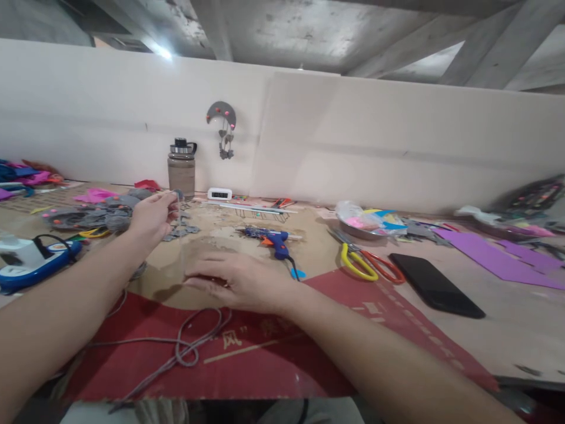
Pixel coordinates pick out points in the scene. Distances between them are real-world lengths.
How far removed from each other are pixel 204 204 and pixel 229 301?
0.45m

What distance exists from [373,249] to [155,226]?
506mm

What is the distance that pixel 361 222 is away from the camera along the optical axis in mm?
578

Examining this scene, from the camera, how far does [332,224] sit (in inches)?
24.90

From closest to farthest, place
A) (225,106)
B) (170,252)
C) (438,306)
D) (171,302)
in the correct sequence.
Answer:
1. (171,302)
2. (170,252)
3. (438,306)
4. (225,106)

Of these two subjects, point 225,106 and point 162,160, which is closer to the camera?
point 225,106

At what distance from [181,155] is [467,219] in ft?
3.83

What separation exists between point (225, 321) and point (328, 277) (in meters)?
0.21

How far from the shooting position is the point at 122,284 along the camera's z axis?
198 mm

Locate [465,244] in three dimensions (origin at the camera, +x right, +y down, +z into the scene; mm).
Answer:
(517, 124, 691)

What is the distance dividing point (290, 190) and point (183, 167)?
0.40 metres

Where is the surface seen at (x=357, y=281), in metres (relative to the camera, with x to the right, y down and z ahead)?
(0.128, 0.165, 0.380)

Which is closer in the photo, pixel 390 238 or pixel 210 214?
pixel 210 214

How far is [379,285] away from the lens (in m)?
0.39

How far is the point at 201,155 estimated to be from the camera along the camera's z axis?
0.59 metres

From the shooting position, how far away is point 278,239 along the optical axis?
0.42 metres

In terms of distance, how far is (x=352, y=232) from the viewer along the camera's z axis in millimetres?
607

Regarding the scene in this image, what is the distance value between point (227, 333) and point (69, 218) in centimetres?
45.8

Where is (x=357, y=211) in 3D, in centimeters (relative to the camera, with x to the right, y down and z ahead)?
(21.5, -0.2, 63.6)

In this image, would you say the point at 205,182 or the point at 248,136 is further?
the point at 205,182

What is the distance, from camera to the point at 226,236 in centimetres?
41.7

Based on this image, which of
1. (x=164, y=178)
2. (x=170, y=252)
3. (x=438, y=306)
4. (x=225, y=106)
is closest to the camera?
(x=170, y=252)

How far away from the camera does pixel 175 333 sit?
196mm
